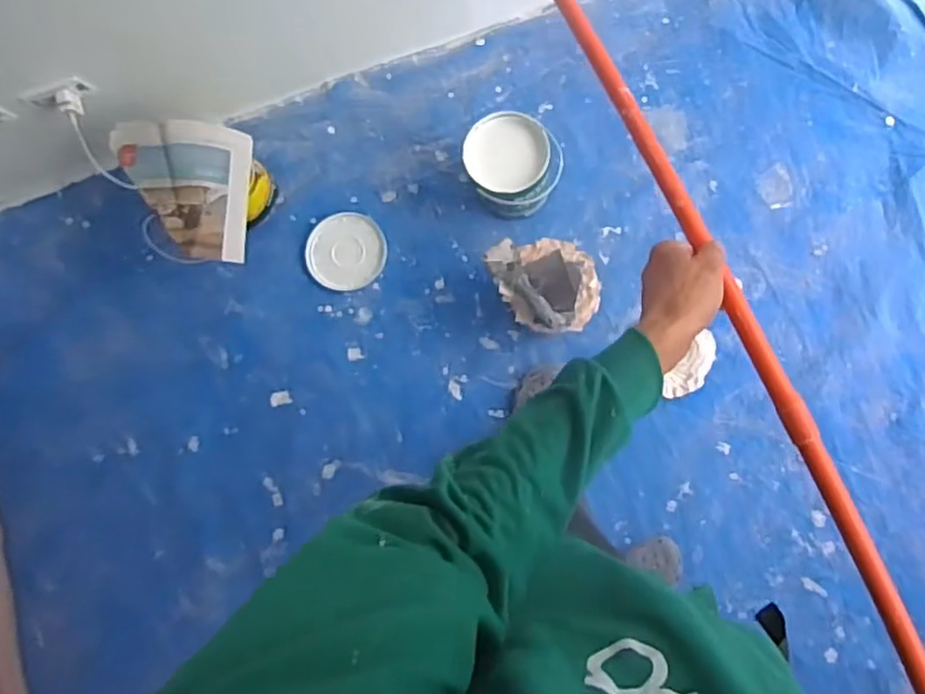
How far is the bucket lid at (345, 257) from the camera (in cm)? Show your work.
Endpoints: (304, 251), (387, 251)
Actual size ≈ 18.5 cm
Apparent size = 387 − 304 = 83 px
Focal length ≈ 680 px
Distance = focal length × actual size ÷ apparent size = 680 × 18.5 ÷ 83 = 151.6 cm
